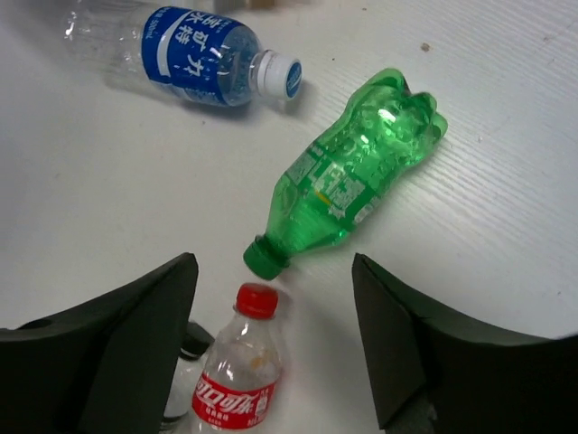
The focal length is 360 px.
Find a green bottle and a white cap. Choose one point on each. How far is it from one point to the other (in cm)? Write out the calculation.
Green bottle: at (390, 128), depth: about 20.9 cm
White cap: at (280, 71), depth: about 23.9 cm
Difference in the image plane: about 8.1 cm
Depth difference = 23.9 - 20.9 = 3.0 cm
Total distance = sqrt(difference in the image plane^2 + depth difference^2) = sqrt(8.1^2 + 3.0^2) = 8.6 cm
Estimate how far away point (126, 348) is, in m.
0.09
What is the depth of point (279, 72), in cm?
23.9
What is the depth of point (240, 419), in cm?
24.3
